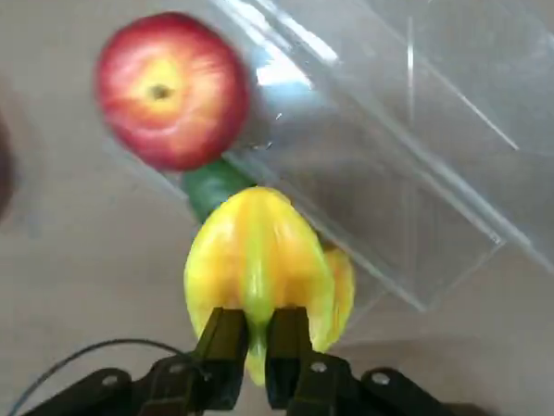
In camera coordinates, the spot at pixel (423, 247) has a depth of 14 inches.
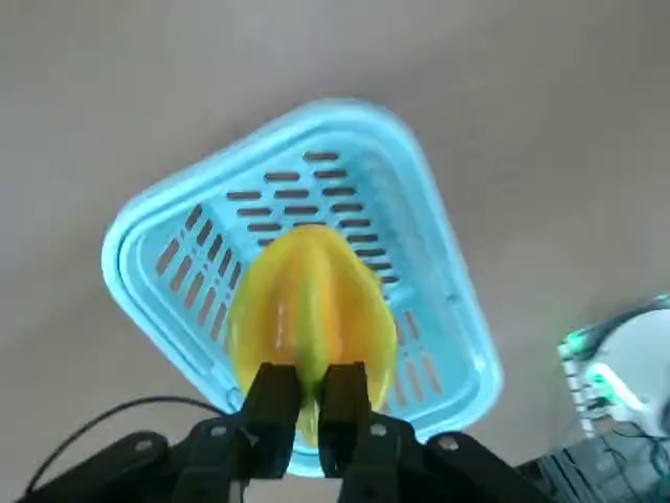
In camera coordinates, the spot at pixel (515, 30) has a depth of 15 inches.
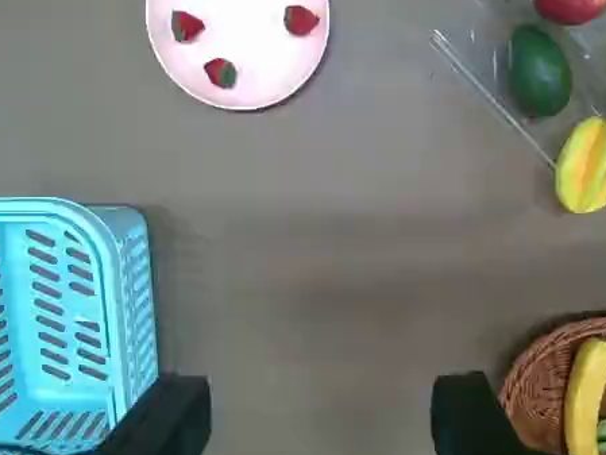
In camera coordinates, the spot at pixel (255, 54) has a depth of 23 inches.
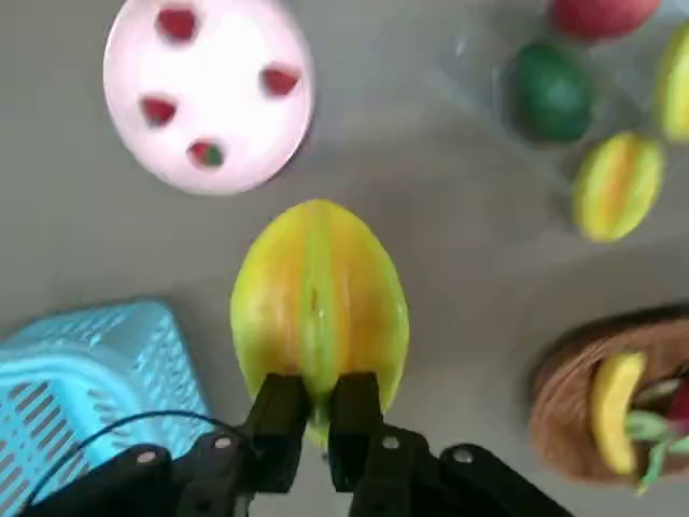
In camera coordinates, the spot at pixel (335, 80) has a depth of 17 inches.
